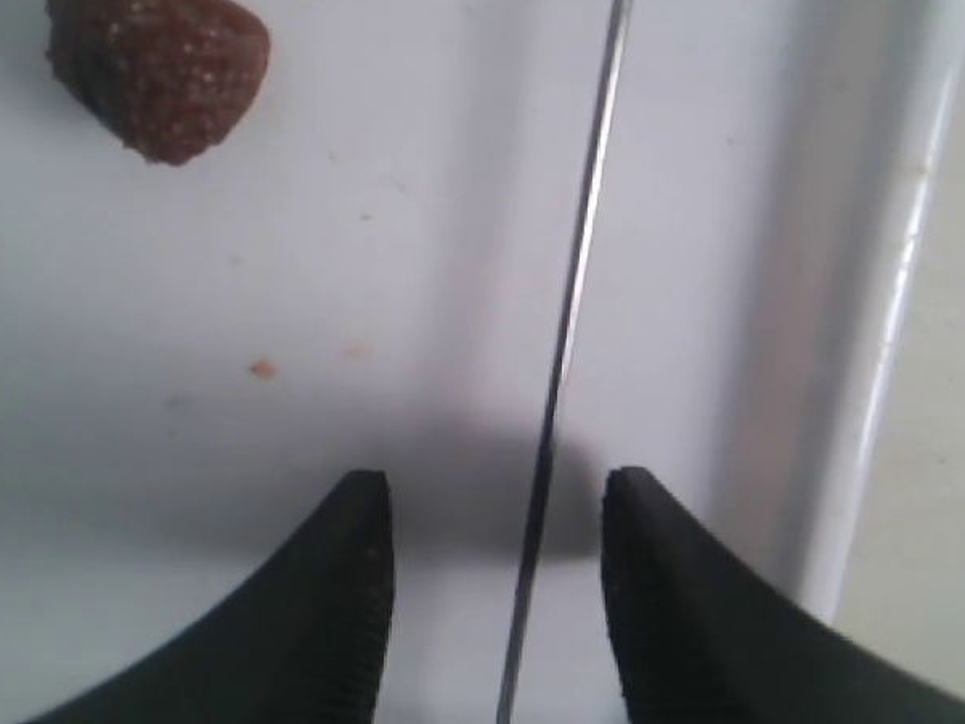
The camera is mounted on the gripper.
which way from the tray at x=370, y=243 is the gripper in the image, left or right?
Right
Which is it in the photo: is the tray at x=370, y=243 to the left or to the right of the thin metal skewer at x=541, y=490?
Left
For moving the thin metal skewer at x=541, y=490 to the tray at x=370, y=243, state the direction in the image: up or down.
Up
